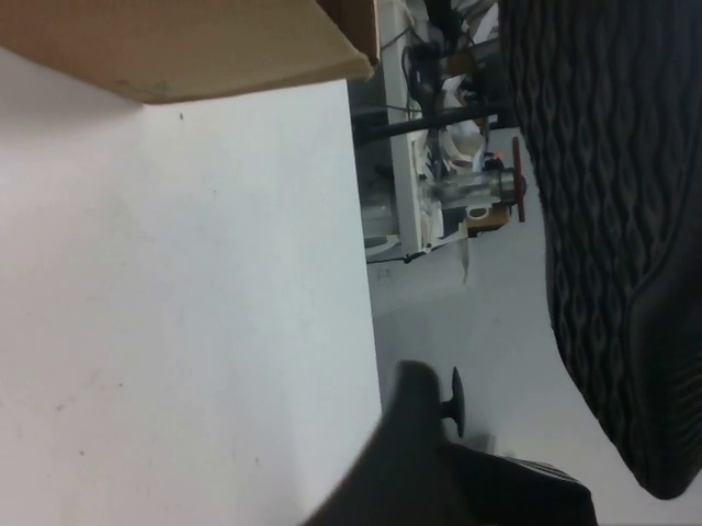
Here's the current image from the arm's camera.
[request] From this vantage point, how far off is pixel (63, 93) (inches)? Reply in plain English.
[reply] Pixel (63, 93) lies at roughly 11.6 inches from the camera.
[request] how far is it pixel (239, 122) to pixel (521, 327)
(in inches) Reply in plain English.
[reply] A string stretched from pixel (239, 122) to pixel (521, 327) would measure 83.9 inches.
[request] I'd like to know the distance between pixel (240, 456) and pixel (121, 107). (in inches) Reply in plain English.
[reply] Going straight from pixel (240, 456) to pixel (121, 107) covers 8.9 inches.
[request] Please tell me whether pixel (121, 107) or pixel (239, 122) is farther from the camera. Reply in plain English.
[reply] From the camera's viewpoint, the farther of pixel (121, 107) and pixel (239, 122) is pixel (239, 122).
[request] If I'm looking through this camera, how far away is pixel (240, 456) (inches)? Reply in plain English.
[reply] Pixel (240, 456) sits 17.0 inches from the camera.
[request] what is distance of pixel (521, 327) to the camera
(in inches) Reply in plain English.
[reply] The estimated depth of pixel (521, 327) from the camera is 96.9 inches.
